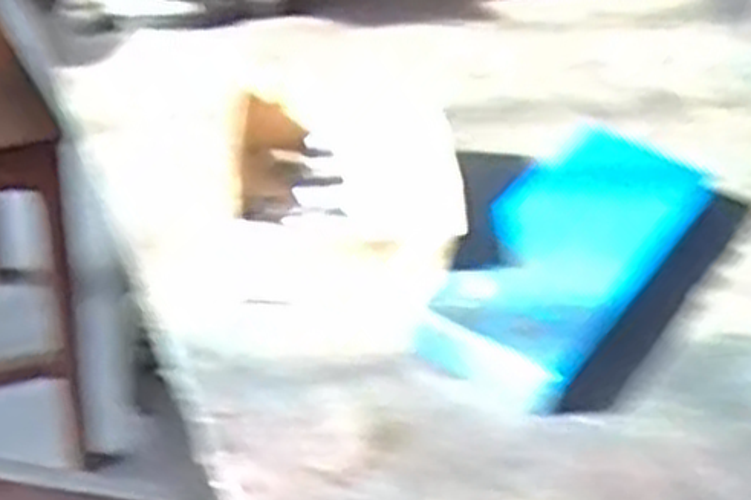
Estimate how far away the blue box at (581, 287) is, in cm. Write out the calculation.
Edges: (646, 147), (496, 401)
True size ~ 17.4 cm
Size in pixels = sqrt((646 - 496)**2 + (401 - 147)**2) = 295 px
Focal length ~ 1130 px
Depth = focal length * true size / size in pixels = 1130 * 17.4 / 295 = 66.7 cm
